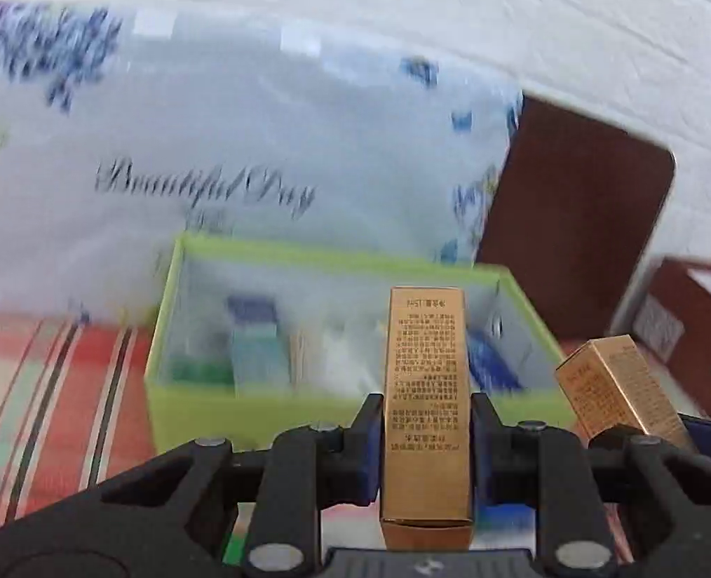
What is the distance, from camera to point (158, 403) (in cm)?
26.2

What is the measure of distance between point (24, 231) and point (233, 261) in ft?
0.598

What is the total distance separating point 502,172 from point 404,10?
0.160 meters

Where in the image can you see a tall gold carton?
(427, 365)

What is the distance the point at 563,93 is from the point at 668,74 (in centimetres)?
13.2

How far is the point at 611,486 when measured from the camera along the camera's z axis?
0.088 metres

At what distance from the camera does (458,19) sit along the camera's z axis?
36.9 cm

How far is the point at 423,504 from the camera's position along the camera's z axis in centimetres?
10.4

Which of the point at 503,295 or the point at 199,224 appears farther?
the point at 503,295

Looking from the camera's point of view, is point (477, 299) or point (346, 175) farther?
point (477, 299)

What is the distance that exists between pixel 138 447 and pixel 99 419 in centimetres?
3.8

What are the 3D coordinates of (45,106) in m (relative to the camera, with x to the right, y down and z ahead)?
(-0.231, -0.129, 0.317)

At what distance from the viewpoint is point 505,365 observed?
42.3cm

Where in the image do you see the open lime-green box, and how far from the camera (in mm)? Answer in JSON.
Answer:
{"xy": [205, 407], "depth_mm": 268}

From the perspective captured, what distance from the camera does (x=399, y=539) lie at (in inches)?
4.16

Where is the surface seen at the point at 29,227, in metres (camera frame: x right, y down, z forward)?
(-0.267, -0.047, 0.361)

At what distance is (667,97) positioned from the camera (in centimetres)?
43.7

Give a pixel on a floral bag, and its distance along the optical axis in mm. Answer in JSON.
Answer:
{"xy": [212, 169], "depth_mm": 373}

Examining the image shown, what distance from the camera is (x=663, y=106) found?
1.450 feet

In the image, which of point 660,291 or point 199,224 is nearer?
point 199,224
